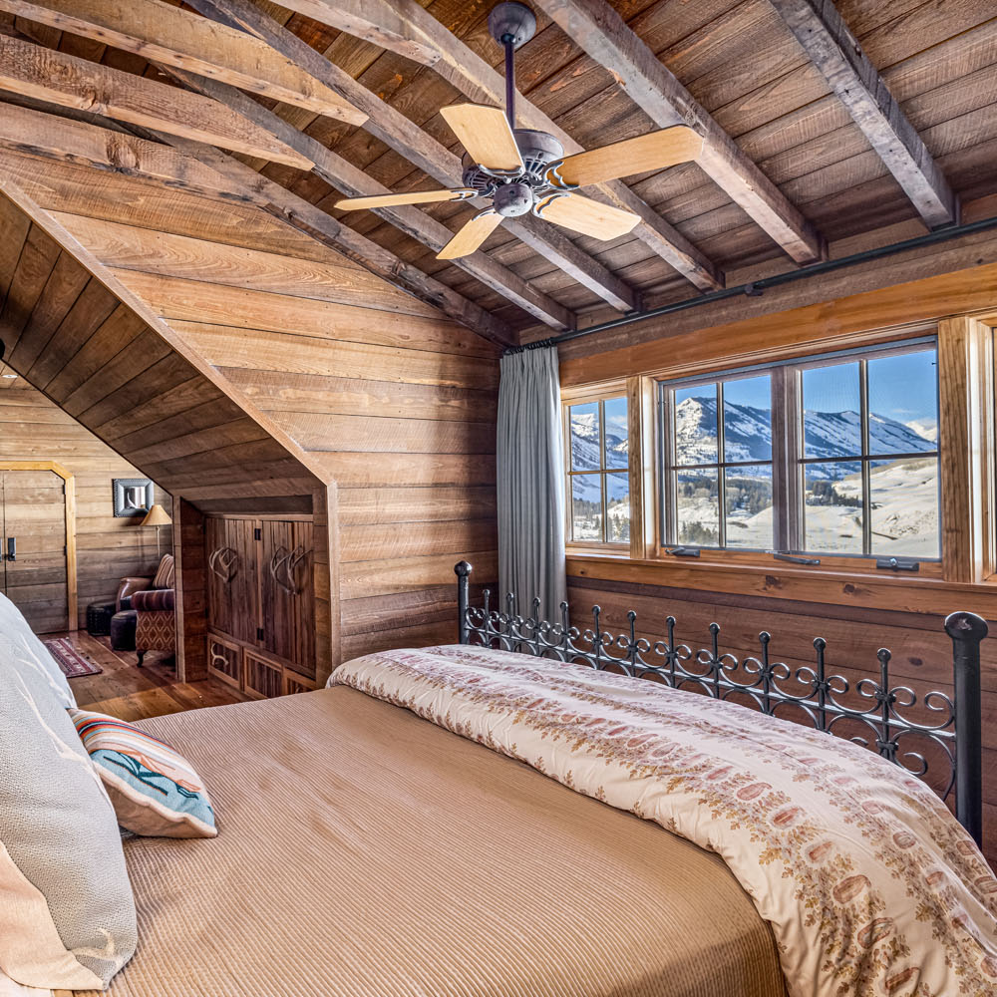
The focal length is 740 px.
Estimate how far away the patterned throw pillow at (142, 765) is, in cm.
131.6
